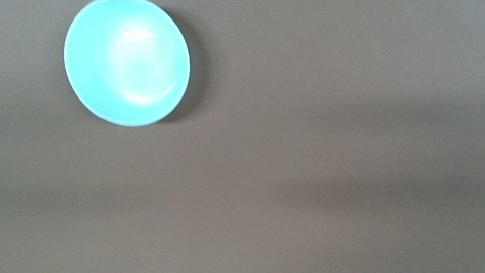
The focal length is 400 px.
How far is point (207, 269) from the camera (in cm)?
48.9
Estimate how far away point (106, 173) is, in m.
0.45
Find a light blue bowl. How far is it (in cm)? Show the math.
Location: (125, 51)
Opposite edges: (64, 60), (189, 60)
Span in the image = 189 - 64 = 125 px
Physical span ~ 11.9 cm
Distance from the camera = focal length * physical span / span in the image = 400 * 11.9 / 125 = 38.1 cm
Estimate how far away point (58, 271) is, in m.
0.49
